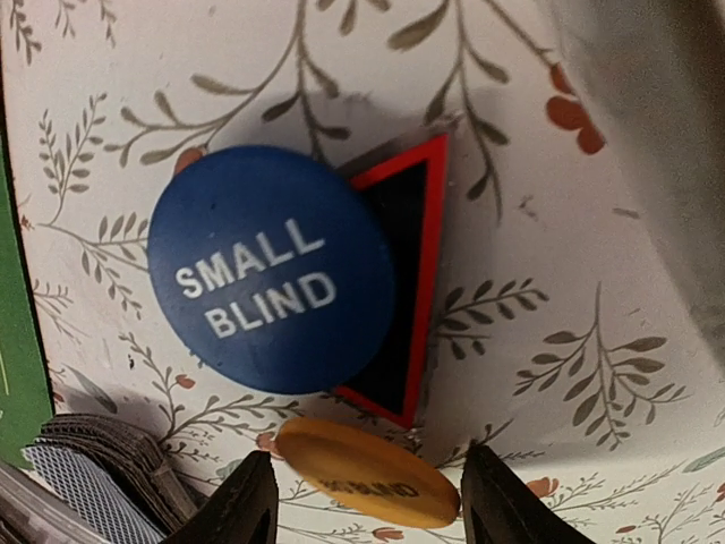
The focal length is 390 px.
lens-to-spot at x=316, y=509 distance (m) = 0.115
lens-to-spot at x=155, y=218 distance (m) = 0.063
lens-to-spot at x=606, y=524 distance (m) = 0.102
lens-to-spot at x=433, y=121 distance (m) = 0.063
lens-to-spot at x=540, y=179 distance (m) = 0.063
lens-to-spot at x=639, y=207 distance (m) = 0.061
